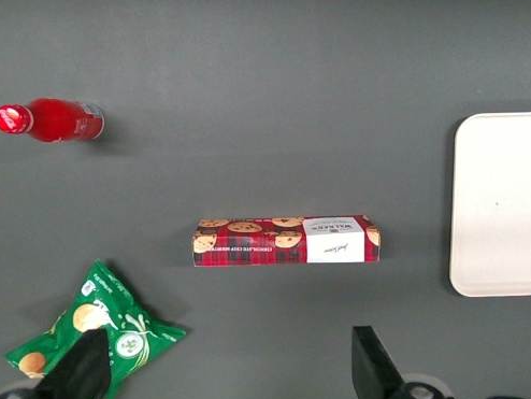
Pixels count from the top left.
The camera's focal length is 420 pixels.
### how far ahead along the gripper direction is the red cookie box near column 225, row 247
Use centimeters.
35.1 centimeters.

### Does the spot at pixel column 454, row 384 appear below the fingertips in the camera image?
Yes.

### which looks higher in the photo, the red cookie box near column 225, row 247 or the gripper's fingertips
The red cookie box near column 225, row 247.

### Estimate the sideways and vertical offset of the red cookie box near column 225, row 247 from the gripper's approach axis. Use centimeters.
Left 2.7 centimeters; down 7.3 centimeters.

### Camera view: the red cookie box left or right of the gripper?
Left.

